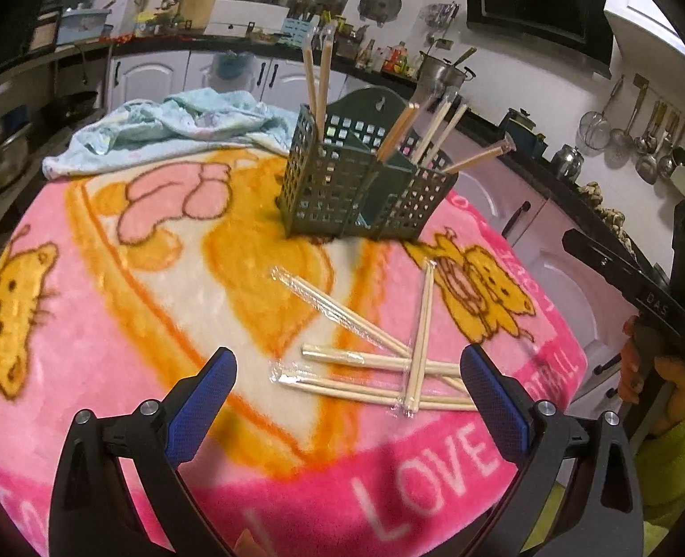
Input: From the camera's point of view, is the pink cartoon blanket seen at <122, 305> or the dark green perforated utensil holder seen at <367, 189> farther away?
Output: the dark green perforated utensil holder
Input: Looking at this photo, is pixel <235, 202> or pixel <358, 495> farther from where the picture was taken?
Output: pixel <235, 202>
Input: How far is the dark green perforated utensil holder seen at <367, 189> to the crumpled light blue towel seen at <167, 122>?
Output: approx. 34.6 centimeters
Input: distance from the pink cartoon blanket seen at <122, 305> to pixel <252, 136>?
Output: approx. 34.7 centimeters
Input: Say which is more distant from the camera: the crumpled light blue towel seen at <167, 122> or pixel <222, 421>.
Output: the crumpled light blue towel seen at <167, 122>
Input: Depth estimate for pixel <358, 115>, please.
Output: approx. 26.6 centimeters
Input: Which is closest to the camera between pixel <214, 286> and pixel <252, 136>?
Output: pixel <214, 286>
